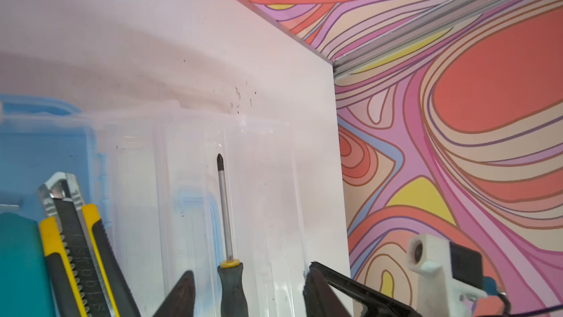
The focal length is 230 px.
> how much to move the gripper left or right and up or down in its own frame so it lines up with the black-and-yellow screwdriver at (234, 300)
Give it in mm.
Left by 9mm, then down by 62mm.
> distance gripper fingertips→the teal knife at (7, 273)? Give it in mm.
About 126mm.
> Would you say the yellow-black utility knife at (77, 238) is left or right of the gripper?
Left.
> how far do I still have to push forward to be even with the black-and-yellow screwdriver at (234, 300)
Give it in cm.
About 3.5cm.
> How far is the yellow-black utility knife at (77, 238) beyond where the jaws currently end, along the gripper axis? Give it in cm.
About 3.9cm.
